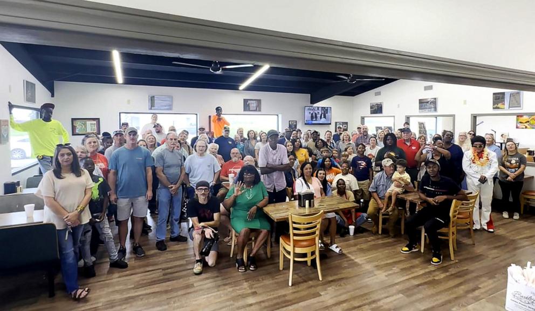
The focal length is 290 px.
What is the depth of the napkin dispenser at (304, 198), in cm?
360.9
